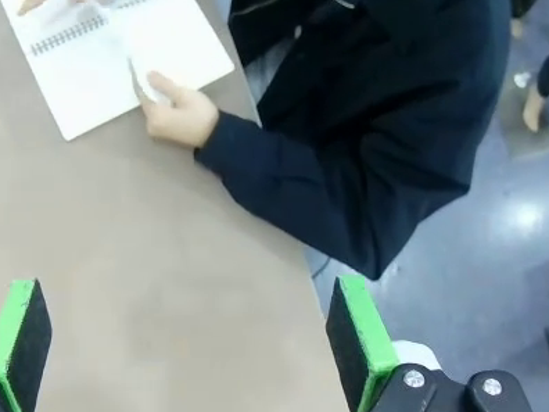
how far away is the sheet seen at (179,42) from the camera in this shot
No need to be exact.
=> Maybe 65 centimetres.
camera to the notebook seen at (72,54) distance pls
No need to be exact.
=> Depth: 61 centimetres.
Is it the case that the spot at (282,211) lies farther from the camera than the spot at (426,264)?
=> no
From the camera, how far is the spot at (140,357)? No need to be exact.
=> Close to 55 centimetres.
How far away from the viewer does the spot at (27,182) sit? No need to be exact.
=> 57 centimetres or so.
